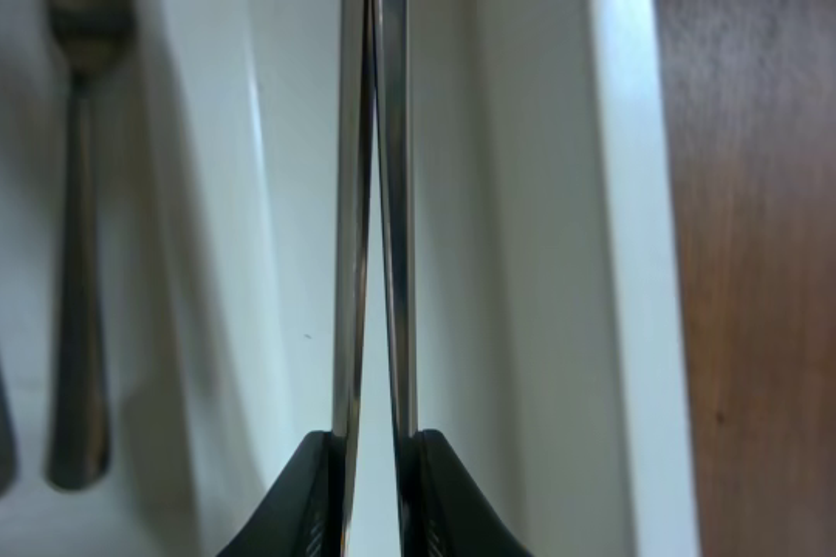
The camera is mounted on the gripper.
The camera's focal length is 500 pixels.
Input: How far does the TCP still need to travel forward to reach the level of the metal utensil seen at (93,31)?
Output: About 8.4 cm
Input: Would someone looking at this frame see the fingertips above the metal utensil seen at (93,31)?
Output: No
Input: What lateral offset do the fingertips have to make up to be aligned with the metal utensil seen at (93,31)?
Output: Left 7.9 cm
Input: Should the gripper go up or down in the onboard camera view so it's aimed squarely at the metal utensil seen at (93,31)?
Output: Up
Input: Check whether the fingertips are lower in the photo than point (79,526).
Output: No
